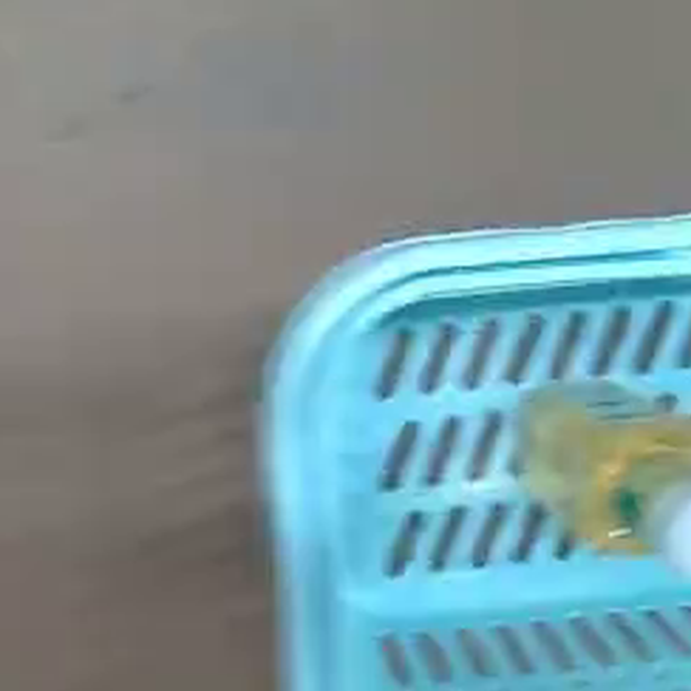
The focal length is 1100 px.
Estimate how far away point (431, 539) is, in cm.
56.4
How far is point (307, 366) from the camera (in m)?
0.361
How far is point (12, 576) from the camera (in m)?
0.561
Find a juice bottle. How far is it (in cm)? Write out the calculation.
Position in the image: (627, 471)
Endpoints: (612, 552), (674, 415)
Size in the image = √((674 − 612)² + (552 − 415)²) = 150 px
Real size ≈ 6.3 cm
Distance from the camera = focal length × real size ÷ size in the image = 1100 × 6.3 ÷ 150 = 46.2 cm
